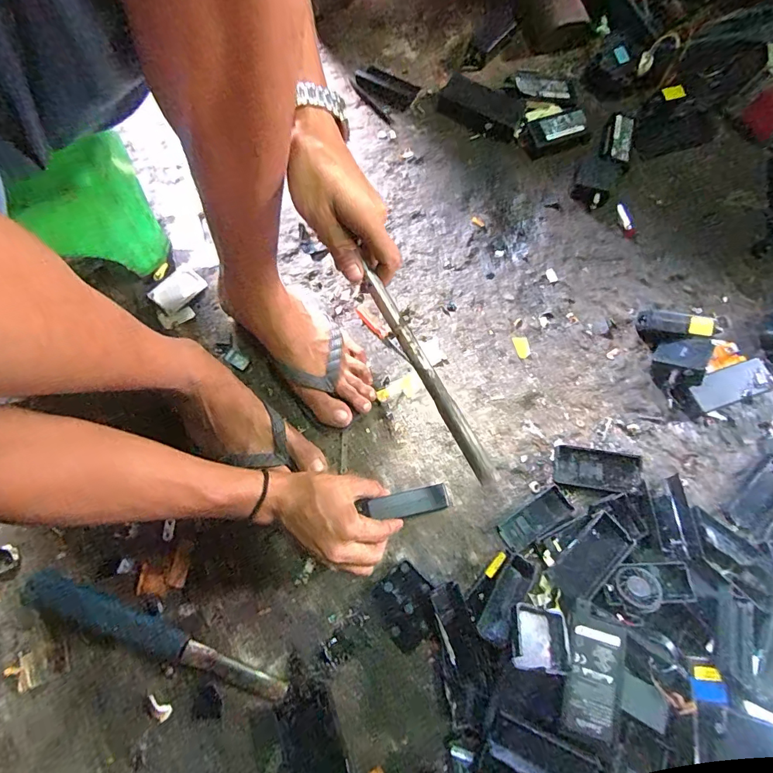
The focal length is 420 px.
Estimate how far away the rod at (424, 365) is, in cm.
36.6
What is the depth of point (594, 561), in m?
0.462
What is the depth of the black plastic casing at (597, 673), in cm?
40.5
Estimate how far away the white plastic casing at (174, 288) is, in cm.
56.1
